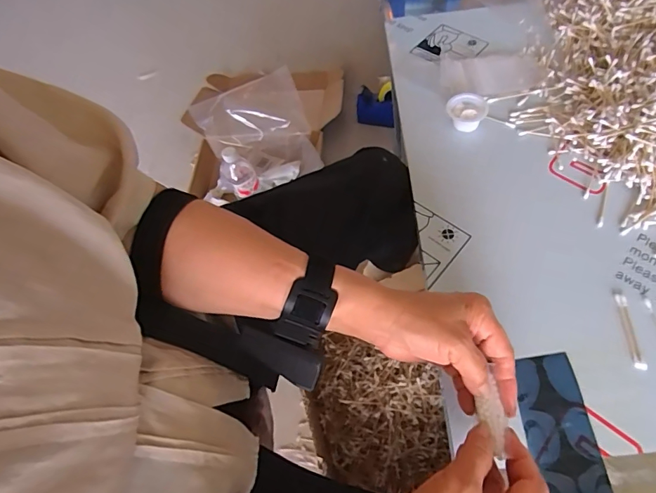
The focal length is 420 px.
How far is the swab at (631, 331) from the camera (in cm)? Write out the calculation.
Edge pixels: (616, 290), (642, 371)
Real span ≈ 8.4 cm
Span in pixels = √((642 - 616)² + (371 - 290)²) = 85 px
Depth = focal length × real span / span in pixels = 420 × 8.4 / 85 = 41.5 cm
